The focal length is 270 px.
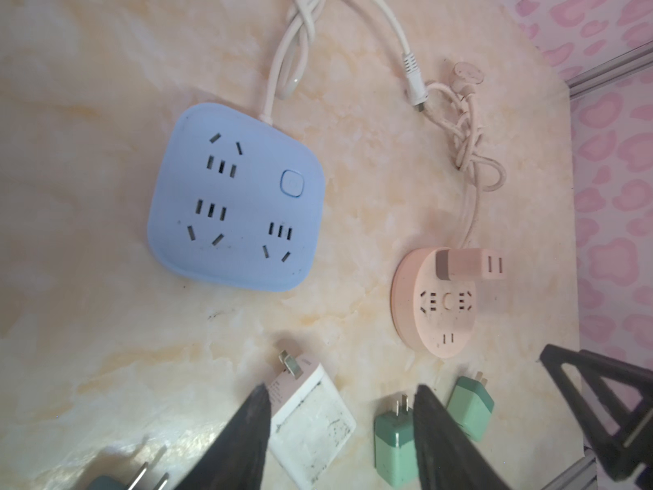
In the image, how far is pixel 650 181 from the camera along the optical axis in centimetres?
48.4

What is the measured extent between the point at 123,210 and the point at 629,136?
0.826 metres

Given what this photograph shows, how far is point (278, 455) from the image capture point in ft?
0.547

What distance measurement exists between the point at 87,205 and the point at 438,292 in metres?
0.263

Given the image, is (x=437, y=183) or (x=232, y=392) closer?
(x=232, y=392)

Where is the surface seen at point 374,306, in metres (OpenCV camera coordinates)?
(0.044, 0.053, 0.251)

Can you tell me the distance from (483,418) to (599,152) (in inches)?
24.03

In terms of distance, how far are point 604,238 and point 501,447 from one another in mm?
468

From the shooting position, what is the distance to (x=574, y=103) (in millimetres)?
599

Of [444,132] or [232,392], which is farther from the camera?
[444,132]

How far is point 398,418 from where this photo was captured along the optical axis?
23.6cm

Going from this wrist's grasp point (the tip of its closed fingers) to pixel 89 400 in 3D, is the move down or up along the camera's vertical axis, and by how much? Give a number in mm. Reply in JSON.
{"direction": "down", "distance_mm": 26}

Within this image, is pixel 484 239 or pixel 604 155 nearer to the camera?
pixel 484 239

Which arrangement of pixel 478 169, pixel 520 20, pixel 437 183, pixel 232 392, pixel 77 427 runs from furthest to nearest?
pixel 520 20
pixel 478 169
pixel 437 183
pixel 232 392
pixel 77 427

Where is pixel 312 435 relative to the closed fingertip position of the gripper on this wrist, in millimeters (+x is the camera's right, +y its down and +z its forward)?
(-14, 65, 82)

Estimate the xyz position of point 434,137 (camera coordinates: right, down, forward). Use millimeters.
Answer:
(126, -117, 313)

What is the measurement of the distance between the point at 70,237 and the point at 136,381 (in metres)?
0.081

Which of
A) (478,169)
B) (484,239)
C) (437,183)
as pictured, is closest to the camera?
(437,183)

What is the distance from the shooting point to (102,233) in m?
0.157

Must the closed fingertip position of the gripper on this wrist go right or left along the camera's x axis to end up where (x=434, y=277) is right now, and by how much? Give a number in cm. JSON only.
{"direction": "right", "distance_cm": 9.6}

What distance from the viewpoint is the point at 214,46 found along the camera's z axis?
195mm

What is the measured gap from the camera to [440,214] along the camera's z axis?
1.016 ft

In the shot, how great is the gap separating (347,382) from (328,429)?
0.050 m

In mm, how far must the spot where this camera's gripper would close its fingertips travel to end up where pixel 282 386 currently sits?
105

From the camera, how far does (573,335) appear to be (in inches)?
19.20

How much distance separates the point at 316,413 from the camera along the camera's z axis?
18.0 centimetres

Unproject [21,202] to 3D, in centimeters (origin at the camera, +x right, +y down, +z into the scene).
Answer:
(-14.9, -2.0, 14.3)
